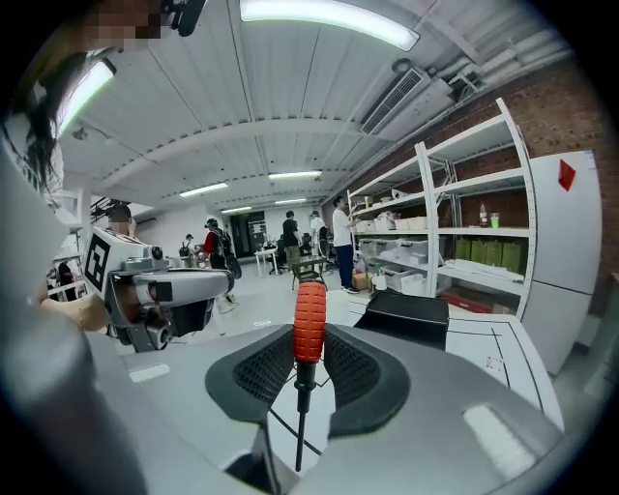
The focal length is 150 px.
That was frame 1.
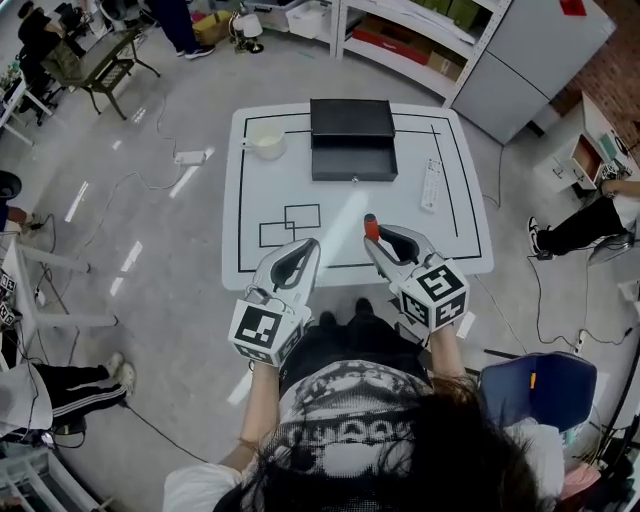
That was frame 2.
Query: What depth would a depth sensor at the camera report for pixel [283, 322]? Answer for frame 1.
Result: Pixel [283, 322] sits about 1.93 m away.
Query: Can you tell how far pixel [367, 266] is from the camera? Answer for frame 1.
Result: Around 2.85 m.
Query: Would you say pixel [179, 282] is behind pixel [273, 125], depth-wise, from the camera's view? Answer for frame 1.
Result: no
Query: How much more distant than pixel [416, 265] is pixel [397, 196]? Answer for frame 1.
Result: 0.44 m more distance.
